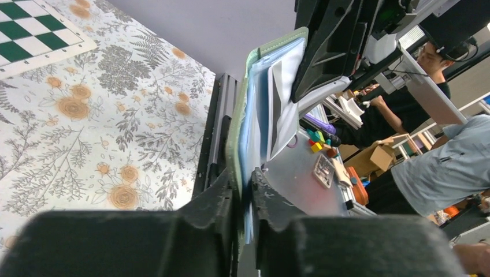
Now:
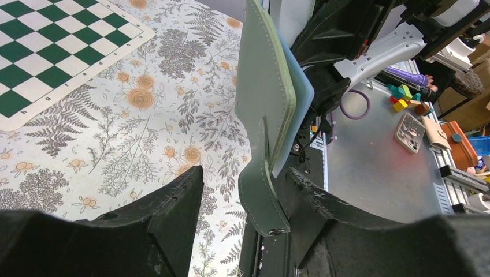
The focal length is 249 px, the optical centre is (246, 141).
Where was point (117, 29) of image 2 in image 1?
[52, 32]
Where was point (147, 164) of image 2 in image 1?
[74, 179]
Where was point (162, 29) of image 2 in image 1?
[105, 44]
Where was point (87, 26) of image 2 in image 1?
[13, 20]
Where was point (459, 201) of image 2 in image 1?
hidden
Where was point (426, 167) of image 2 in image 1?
[336, 201]
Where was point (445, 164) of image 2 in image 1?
[349, 199]
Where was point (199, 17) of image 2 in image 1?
[145, 40]
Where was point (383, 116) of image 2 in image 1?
[303, 155]
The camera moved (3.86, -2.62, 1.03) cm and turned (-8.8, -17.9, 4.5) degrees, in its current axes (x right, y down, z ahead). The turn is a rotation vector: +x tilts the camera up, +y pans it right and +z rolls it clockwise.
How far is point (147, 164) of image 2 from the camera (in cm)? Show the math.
In image 1: (74, 179)
Lens distortion: small
With the camera's turn undone = (74, 179) rotated by (8.8, 17.9, -4.5) degrees = (174, 146)
Disparity in x = 174 − 147 = 27 px
Pixels from centre = 174 − 246 = -72 px
Depth = (focal length × move right − pixels from centre × move ahead) / disparity = (249 × 3.86 − (-72) × 1.03) / 27 = (961.14 − (-74.16)) / 27 = 1035.3 / 27 = 38.3 cm
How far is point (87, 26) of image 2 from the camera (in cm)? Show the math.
In image 1: (13, 20)
Lens distortion: small
With the camera's turn undone = (13, 20) rotated by (8.8, 17.9, -4.5) degrees = (110, 15)
Disparity in x = 110 − 87 = 23 px
Pixels from centre = 110 − 246 = -136 px
Depth = (focal length × move right − pixels from centre × move ahead) / disparity = (249 × 3.86 − (-136) × 1.03) / 23 = (961.14 − (-140.08)) / 23 = 1101.22 / 23 = 47.9 cm
